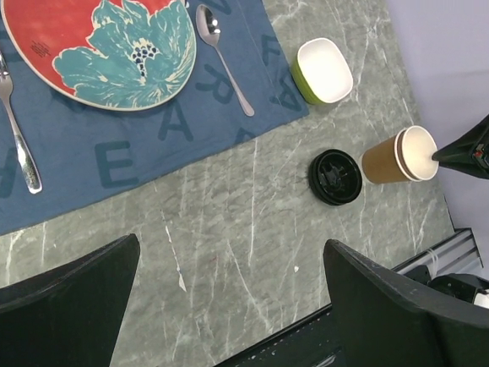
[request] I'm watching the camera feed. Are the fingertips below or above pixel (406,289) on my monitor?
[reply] Above
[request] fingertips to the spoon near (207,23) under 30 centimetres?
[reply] No
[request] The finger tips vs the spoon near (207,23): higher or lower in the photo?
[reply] Lower
